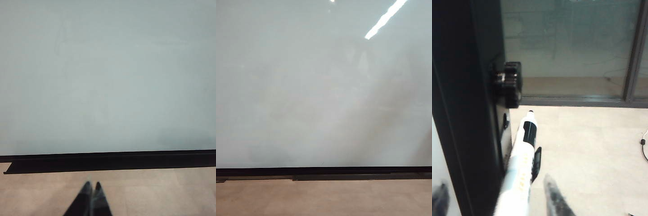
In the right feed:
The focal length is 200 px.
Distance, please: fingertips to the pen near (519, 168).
15mm

